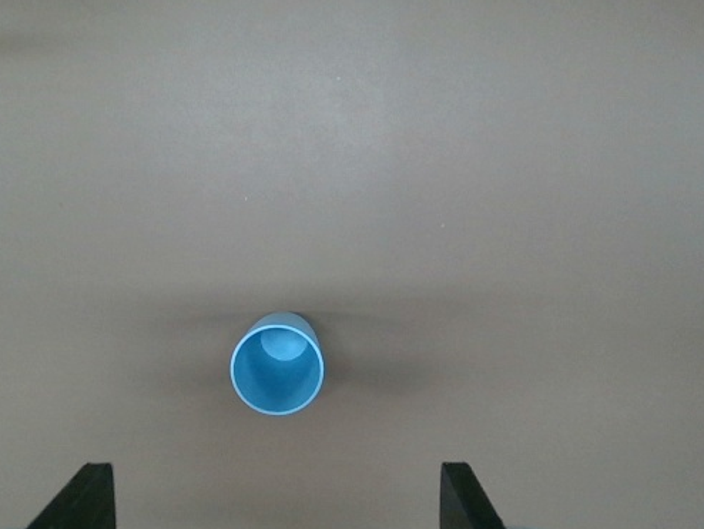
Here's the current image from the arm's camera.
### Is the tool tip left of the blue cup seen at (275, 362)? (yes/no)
No.

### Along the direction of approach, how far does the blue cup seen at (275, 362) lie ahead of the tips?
0.390 m.

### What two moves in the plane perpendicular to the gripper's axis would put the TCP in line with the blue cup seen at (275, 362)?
0.029 m left; 0.071 m down.

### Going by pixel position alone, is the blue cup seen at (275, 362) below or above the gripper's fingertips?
Above.

